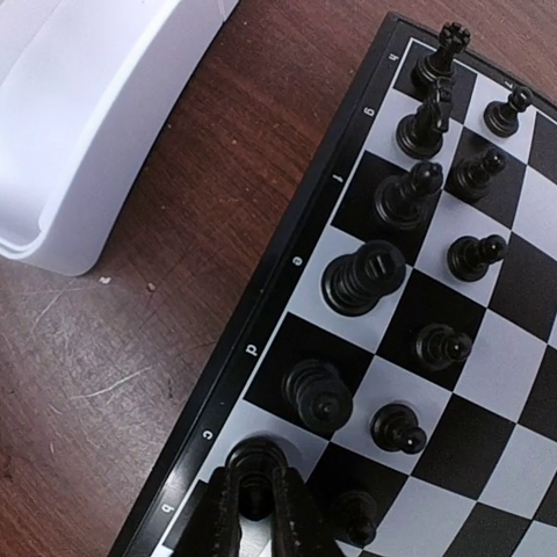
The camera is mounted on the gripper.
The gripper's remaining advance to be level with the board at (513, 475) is 9 millimeters.
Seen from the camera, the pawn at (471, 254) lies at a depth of 113 millimeters.
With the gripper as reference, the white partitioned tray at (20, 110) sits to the left.
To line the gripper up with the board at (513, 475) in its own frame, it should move 95 millimeters right and 24 millimeters down.
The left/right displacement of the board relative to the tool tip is 95 millimeters right.
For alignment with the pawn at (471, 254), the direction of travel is right.
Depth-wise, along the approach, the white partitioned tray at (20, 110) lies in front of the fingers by 114 millimeters.
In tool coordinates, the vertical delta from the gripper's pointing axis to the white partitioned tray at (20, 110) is 97 millimeters up.
